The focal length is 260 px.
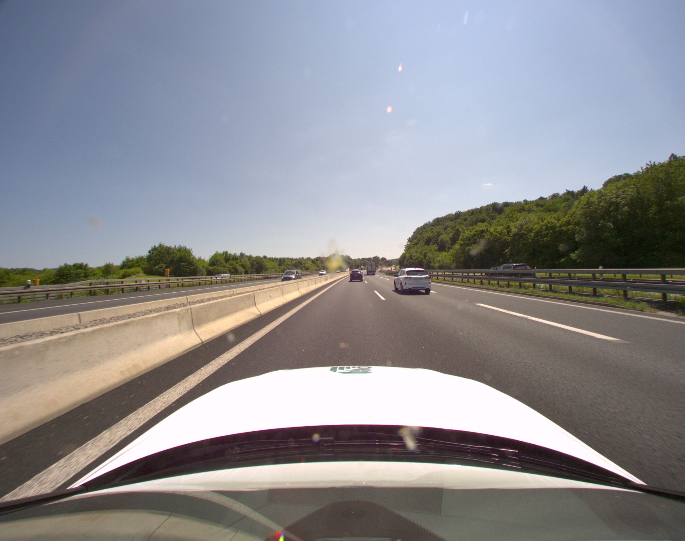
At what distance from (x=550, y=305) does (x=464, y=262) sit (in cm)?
7413

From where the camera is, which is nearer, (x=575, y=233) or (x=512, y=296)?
(x=512, y=296)

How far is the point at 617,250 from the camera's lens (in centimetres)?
4134

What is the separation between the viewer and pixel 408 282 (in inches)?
588

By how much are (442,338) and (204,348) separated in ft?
16.4

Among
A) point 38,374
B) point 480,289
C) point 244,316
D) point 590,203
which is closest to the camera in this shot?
point 38,374

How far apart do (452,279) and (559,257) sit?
35.2 m

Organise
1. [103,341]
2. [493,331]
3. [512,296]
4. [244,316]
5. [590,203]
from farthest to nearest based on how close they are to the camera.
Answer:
[590,203]
[512,296]
[244,316]
[493,331]
[103,341]

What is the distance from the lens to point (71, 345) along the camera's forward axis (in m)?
3.09

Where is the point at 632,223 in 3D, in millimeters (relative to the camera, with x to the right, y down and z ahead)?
(41651, -6587, 37502)

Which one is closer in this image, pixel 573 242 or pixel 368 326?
pixel 368 326

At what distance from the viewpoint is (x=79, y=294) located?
19.5 metres

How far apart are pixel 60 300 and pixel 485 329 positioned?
2343cm

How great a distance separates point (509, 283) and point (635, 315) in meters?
11.1

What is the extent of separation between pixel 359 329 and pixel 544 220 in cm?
6553

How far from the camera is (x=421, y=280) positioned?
1473cm

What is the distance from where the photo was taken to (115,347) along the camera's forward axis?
144 inches

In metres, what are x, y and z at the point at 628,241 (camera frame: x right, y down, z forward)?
(42.56, -4.07, 38.82)

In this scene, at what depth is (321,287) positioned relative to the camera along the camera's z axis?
24.1 metres

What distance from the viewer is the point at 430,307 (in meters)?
10.1

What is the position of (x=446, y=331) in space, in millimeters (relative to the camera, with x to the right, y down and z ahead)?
(2452, 1513, 6322)

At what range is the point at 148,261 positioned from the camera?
77.4 metres
